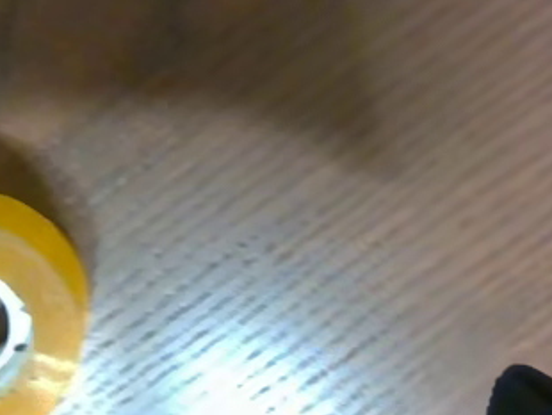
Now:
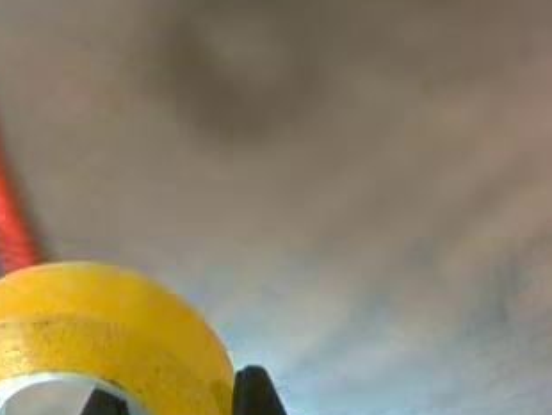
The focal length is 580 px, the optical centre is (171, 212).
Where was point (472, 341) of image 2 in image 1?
[155, 81]
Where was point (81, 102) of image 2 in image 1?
out of view
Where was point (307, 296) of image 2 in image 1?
out of view
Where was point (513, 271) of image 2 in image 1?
out of view
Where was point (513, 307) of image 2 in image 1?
[197, 20]
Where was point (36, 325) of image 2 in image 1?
moved
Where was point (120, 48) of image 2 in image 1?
out of view
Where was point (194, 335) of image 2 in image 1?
moved
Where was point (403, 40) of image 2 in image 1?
out of view
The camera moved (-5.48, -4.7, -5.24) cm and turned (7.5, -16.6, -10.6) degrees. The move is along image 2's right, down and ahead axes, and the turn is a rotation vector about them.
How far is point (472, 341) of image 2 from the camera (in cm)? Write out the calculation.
Match in image 1: (155, 81)
Lens distortion: small
With the camera's turn undone = (155, 81) rotated by (-7.5, 16.6, 10.6) degrees = (343, 171)
Disparity in y = 171 - 341 = -170 px
Pixels from centre = 171 - 212 = -41 px
Depth = (focal length × move down - pixels from centre × move ahead) / disparity = (580 × (-4.7) - (-41) × (-5.24)) / (-170) = (-2726 - 214.84) / (-170) = -2940.84 / (-170) = 17.3 cm
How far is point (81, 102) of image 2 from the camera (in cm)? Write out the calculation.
Match in image 1: out of view, so can't triangulate
Depth ≈ 19.7 cm
